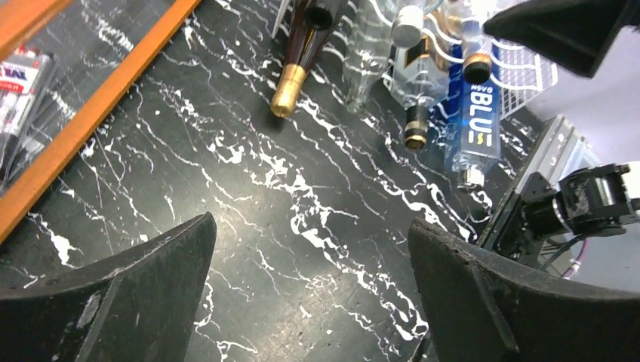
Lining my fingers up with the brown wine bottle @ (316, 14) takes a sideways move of 0.5 centimeters right.
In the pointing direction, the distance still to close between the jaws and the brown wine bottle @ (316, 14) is 24.5 centimeters.
